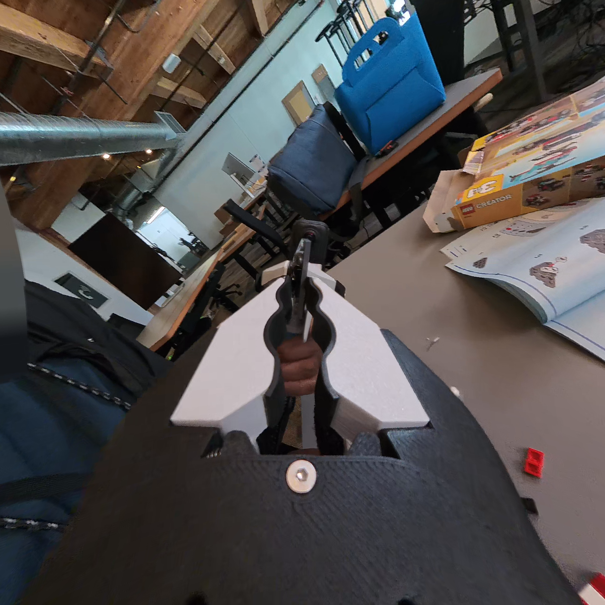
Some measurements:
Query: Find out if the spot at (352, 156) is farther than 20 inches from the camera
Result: yes
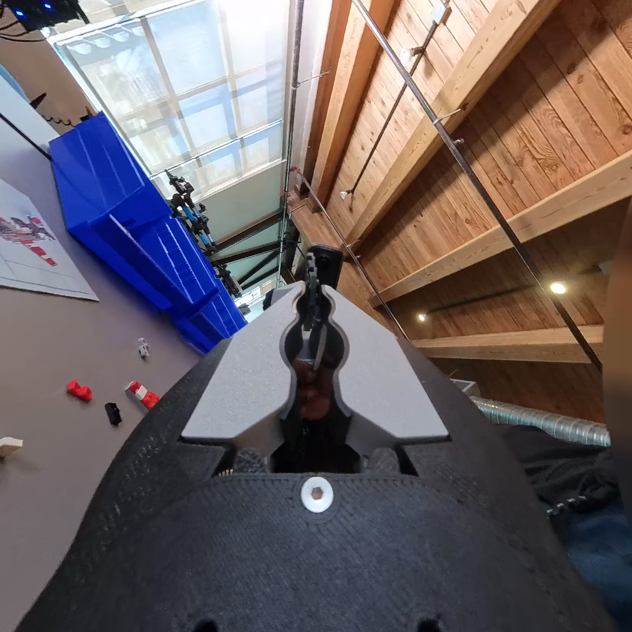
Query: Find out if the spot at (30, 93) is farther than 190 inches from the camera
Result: no
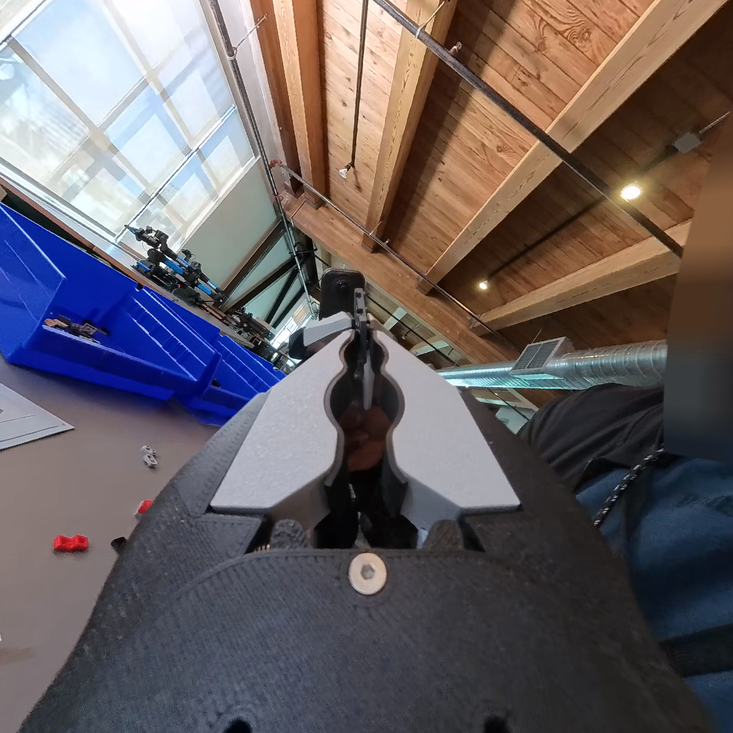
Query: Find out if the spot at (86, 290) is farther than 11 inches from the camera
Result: yes
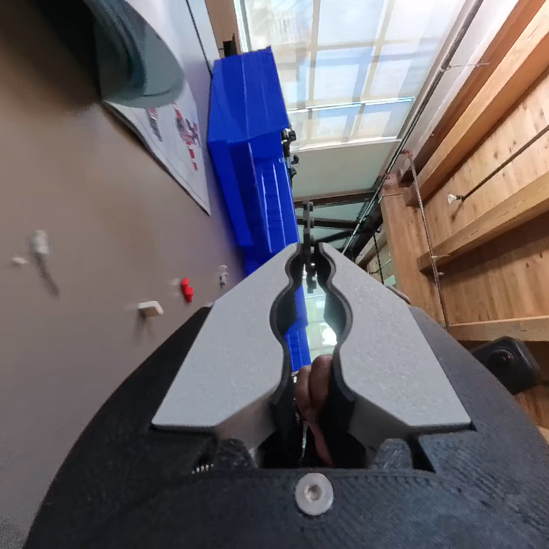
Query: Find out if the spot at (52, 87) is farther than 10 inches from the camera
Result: no
